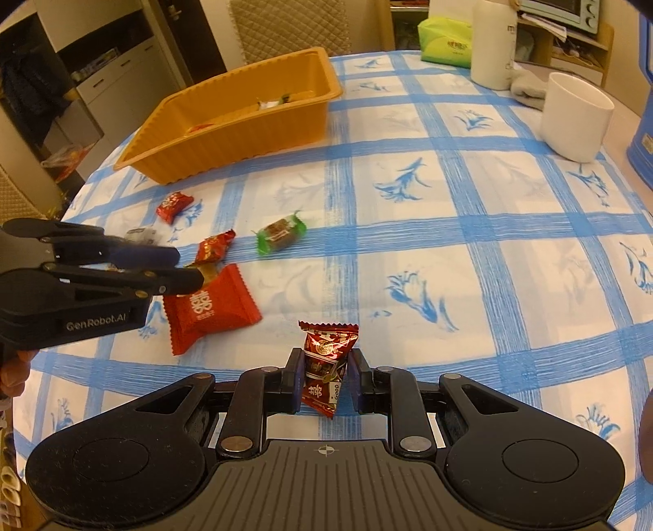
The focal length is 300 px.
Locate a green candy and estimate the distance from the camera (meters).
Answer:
[282,235], 0.236 meters

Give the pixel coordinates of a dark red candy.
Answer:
[327,364]

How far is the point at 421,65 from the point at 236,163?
37.0cm

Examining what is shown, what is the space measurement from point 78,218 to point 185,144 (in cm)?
28.0

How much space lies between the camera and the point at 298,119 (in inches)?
11.11

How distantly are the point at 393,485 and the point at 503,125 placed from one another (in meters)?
0.40

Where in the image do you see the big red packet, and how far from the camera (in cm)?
(210, 313), 19.9 cm

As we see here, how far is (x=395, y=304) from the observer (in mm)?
202

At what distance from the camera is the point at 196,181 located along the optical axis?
329 millimetres

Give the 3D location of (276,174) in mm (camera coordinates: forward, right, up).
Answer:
(302, -52, 113)

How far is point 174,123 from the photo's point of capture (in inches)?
15.67

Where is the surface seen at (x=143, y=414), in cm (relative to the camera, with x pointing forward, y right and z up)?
(6.1, -4.5, -3.3)

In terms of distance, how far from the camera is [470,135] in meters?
0.29

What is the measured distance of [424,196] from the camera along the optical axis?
24.9cm

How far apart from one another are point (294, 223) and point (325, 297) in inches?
2.63

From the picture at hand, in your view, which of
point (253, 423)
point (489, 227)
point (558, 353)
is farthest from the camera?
point (489, 227)

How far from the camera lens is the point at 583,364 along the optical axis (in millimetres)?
149

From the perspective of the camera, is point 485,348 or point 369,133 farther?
point 369,133

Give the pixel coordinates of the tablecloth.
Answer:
[449, 253]

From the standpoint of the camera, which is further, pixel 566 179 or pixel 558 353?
pixel 566 179

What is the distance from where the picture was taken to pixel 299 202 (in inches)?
10.73
